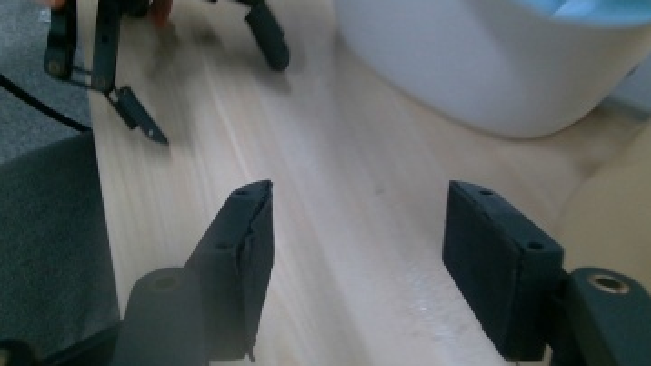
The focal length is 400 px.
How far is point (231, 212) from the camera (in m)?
0.09
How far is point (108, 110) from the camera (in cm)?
26.2
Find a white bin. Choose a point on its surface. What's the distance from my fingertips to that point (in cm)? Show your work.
Where the fingertips would meet: at (356, 210), depth ≈ 11.2 cm
White bin: at (513, 70), depth ≈ 18.2 cm
Forward = object depth - fingertip depth = 18.2 - 11.2 = 7.0 cm
Right of the fingertips ≈ 7.9 cm
Down from the fingertips ≈ -6.1 cm
Distance = √(forward² + right² + down²) = √(7.0² + 7.9² + (-6.1)²) = 12.2 cm
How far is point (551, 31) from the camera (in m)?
0.16
